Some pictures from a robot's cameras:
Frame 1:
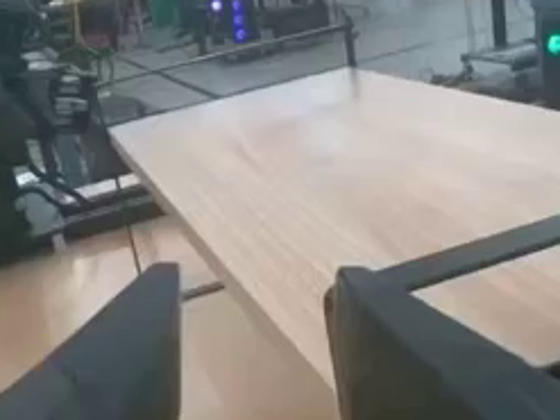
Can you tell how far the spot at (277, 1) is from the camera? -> The spot at (277, 1) sits about 4.444 meters away.
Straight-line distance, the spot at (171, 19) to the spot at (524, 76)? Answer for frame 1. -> I'd say 1.972 meters.
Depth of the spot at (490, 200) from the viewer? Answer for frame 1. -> That's 0.284 meters.
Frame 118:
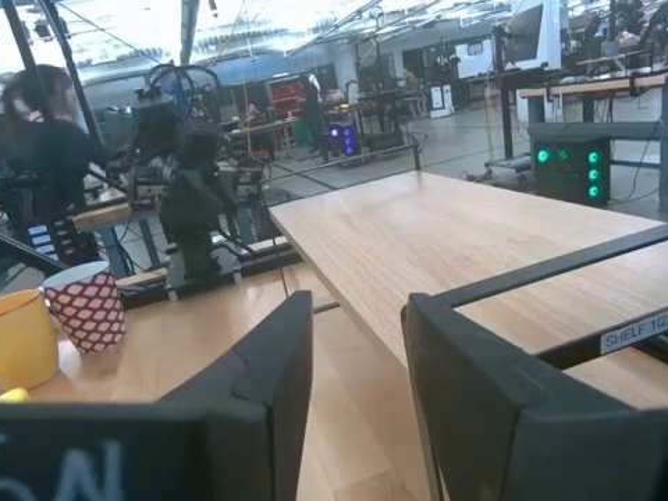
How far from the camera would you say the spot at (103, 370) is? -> Its depth is about 0.536 meters.
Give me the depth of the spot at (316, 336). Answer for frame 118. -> It's 0.524 meters away.
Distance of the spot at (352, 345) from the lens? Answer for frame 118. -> About 0.491 meters from the camera.
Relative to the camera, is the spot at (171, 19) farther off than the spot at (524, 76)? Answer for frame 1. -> yes
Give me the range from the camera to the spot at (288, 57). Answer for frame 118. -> It's 4.204 meters away.
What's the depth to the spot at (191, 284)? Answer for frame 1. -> Estimated at 0.599 meters.
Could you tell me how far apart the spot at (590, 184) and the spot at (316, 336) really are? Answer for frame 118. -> Best guess: 3.245 meters.
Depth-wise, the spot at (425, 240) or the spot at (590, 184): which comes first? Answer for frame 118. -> Looks like the spot at (425, 240).
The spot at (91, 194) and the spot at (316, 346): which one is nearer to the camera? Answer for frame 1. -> The spot at (316, 346) is nearer.
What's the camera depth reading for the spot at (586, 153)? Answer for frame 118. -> It's about 3.119 meters away.
